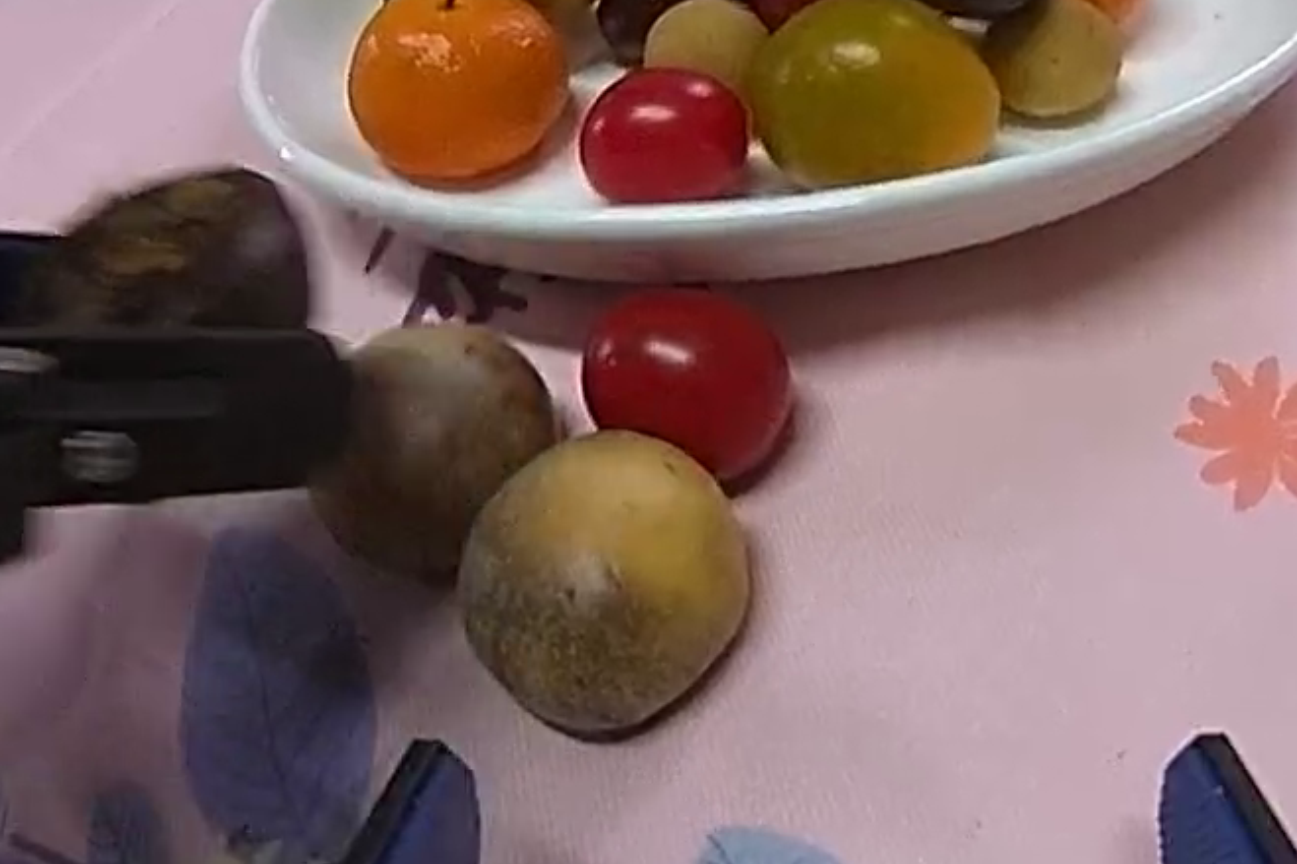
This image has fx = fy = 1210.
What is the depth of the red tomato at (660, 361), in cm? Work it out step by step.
Physical size ≈ 3.4 cm
Endpoints: (589, 329), (792, 421)
Size in pixels = √((792 - 589)² + (421 - 329)²) = 223 px
Distance = focal length · physical size / size in pixels = 1210 · 3.4 / 223 = 18.4 cm
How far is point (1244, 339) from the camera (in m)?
0.201
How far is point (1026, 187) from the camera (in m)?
0.181
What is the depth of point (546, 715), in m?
0.157
